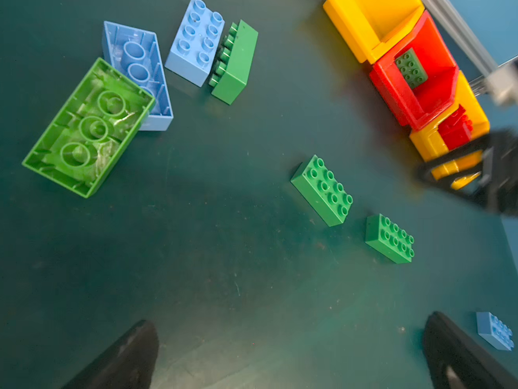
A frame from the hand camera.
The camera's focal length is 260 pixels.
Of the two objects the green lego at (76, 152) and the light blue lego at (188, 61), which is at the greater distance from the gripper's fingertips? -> The light blue lego
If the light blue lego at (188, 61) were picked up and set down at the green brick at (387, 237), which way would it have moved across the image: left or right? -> Right
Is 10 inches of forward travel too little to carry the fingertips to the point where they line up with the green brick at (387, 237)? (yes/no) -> No
